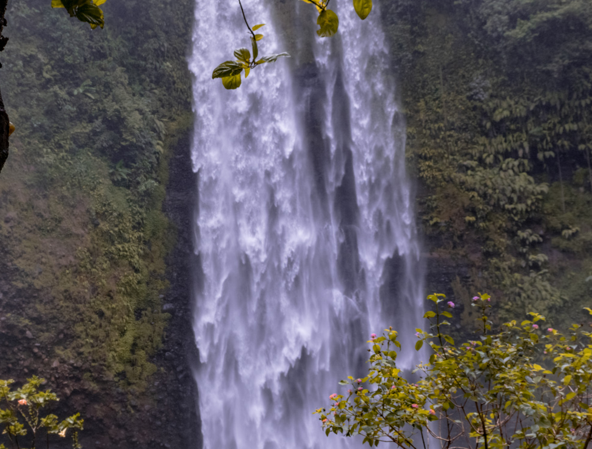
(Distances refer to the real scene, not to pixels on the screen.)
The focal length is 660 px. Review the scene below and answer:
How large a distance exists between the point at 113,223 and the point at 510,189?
41.3 feet

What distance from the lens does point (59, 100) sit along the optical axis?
21763 millimetres

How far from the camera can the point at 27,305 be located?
18.2 meters

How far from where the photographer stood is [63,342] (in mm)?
18485

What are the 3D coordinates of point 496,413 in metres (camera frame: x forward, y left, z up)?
(3.58, -1.06, -1.01)

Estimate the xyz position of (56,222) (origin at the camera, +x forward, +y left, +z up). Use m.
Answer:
(19.80, 7.31, 0.07)

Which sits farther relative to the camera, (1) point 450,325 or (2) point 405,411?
(1) point 450,325

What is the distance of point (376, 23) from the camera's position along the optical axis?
23.9 meters

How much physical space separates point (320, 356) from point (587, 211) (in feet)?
30.3

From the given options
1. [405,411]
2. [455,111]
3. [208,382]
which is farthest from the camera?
[455,111]

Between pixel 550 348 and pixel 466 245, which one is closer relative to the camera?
pixel 550 348

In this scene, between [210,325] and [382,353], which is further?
[210,325]

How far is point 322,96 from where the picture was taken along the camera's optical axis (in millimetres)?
22394

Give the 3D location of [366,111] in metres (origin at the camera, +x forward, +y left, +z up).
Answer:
(22.63, -2.34, 3.78)

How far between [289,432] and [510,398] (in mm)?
16463

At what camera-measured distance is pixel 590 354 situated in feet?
11.6

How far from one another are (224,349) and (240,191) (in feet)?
16.6

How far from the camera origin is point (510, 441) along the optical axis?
3425mm

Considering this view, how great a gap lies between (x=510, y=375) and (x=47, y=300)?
57.0ft

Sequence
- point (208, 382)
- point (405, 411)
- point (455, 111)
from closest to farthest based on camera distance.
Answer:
point (405, 411) < point (208, 382) < point (455, 111)

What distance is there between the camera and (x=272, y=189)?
2107cm

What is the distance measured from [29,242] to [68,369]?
392cm

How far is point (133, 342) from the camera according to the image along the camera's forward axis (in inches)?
772
